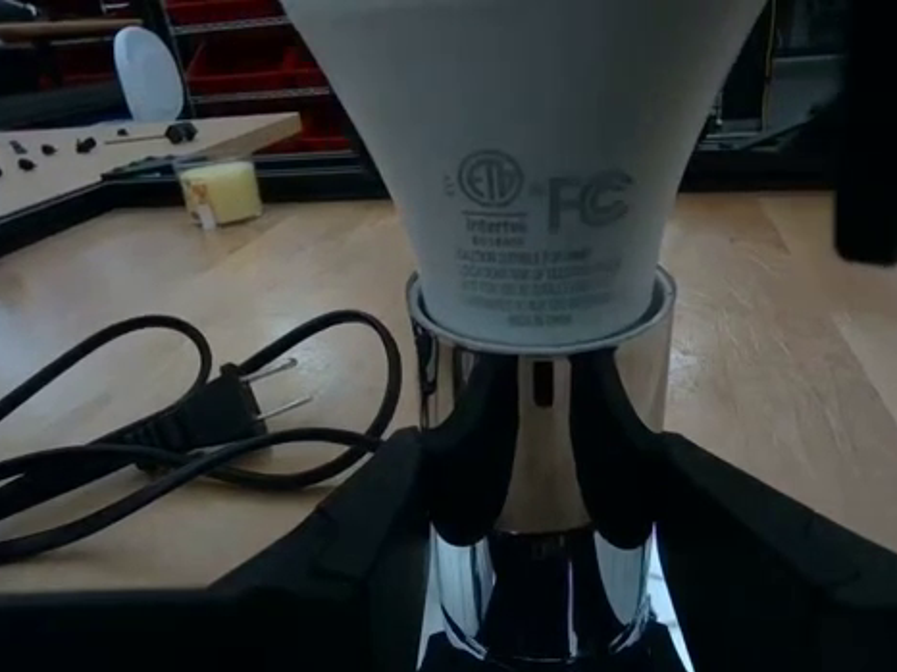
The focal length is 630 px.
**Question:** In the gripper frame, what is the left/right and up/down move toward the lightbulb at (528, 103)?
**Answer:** Left: 0.006 m and up: 0.058 m.

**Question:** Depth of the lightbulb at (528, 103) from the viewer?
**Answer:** 0.060 m.

